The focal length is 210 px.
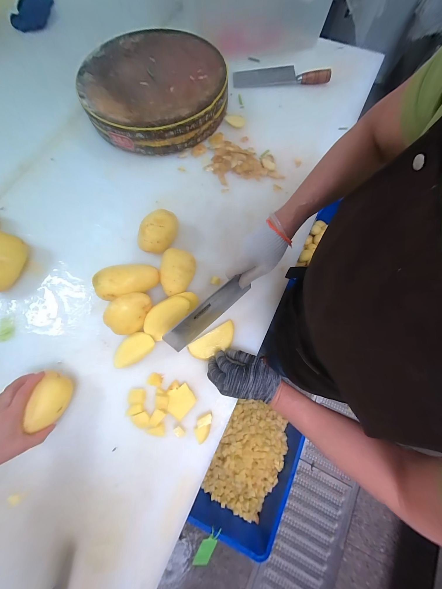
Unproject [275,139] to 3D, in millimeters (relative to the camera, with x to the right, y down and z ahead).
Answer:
(171, -489, 660)

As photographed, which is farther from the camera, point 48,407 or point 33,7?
point 33,7

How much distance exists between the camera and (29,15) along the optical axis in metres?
0.826

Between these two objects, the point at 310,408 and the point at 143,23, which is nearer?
the point at 310,408

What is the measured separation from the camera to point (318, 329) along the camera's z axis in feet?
0.941

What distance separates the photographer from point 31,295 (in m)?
0.504

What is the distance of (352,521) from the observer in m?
1.137

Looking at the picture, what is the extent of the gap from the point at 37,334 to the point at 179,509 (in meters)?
0.461

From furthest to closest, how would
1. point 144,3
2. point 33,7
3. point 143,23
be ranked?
point 143,23 → point 144,3 → point 33,7

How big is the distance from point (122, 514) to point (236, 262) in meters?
0.545

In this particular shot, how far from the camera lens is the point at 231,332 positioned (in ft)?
1.490

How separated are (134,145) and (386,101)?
58.7 centimetres

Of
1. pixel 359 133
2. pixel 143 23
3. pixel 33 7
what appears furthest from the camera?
pixel 143 23

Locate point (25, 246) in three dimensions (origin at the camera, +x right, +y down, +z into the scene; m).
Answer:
(-0.480, -0.118, 0.513)

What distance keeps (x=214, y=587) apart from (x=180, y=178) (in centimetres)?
191.6

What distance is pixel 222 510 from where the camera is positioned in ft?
3.271

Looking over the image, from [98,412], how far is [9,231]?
1.749 ft

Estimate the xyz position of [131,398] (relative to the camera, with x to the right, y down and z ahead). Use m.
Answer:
(-0.176, 0.205, 0.415)

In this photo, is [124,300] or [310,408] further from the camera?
[124,300]

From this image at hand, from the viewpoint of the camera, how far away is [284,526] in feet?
3.658

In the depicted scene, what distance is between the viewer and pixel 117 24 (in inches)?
41.75

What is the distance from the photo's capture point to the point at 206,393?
1.412 feet

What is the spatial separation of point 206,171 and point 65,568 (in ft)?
2.903
